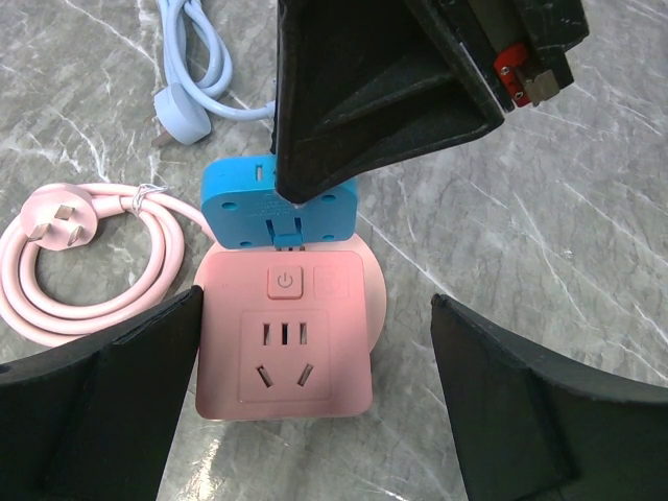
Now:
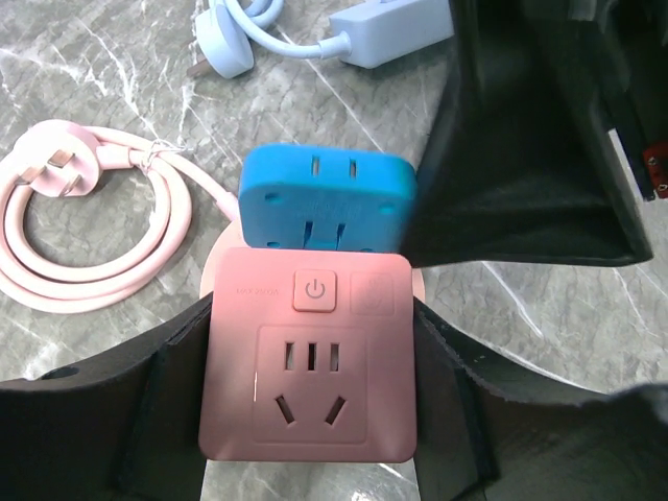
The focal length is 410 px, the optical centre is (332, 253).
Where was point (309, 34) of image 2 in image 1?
[259, 96]
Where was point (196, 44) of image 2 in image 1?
[157, 118]
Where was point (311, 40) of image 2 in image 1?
[261, 100]
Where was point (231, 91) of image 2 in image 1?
[193, 155]
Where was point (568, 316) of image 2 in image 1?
[517, 322]
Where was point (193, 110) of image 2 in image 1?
[160, 176]
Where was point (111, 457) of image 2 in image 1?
on the gripper
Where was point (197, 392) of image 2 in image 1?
on the gripper
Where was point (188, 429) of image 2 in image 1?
on the gripper
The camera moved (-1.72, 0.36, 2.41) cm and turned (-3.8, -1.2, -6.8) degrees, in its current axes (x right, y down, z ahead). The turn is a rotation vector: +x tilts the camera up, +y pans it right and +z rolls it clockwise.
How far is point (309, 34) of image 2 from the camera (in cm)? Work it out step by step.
Match in image 1: (259, 96)
Lens distortion: small
With the camera's turn undone = (259, 96) rotated by (3.8, 1.2, 6.8) degrees = (287, 57)
Shift in y = 57 - 34 = 23 px
Pixels from centre = 57 - 253 = -196 px
Depth = (focal length * move down - pixels from centre * move ahead) / shift = (410 * 0.36 - (-196) * 2.41) / 23 = (147.6 - (-472.36)) / 23 = 619.96 / 23 = 27.0 cm
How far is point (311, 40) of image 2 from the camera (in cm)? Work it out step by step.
Match in image 1: (261, 100)
Lens distortion: small
With the camera's turn undone = (261, 100) rotated by (3.8, 1.2, 6.8) degrees = (289, 62)
Shift in x = 289 - 311 = -22 px
Pixels from centre = 289 - 332 = -43 px
Depth = (focal length * move right - pixels from centre * move ahead) / shift = (410 * (-1.72) - (-43) * 2.41) / (-22) = (-705.2 - (-103.63)) / (-22) = -601.57 / (-22) = 27.3 cm
